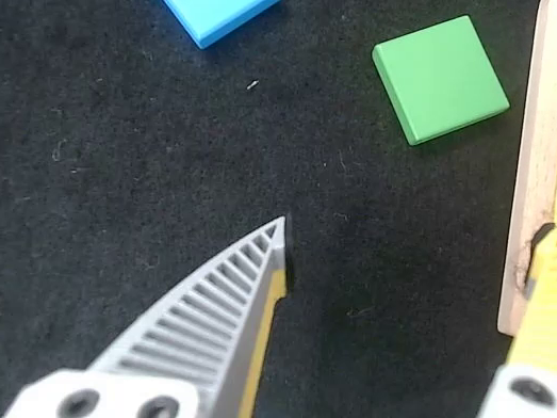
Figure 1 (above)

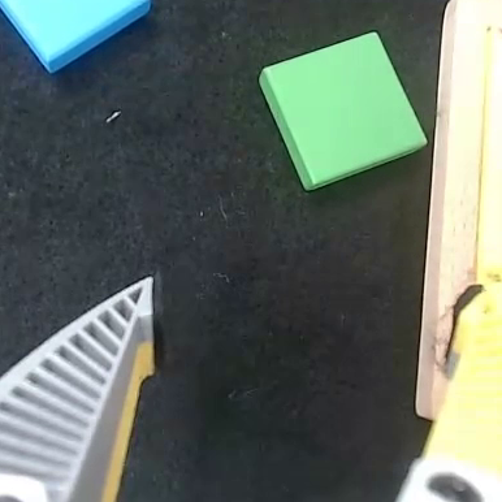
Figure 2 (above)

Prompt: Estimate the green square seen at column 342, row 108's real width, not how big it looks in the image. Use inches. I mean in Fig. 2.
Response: 1.4

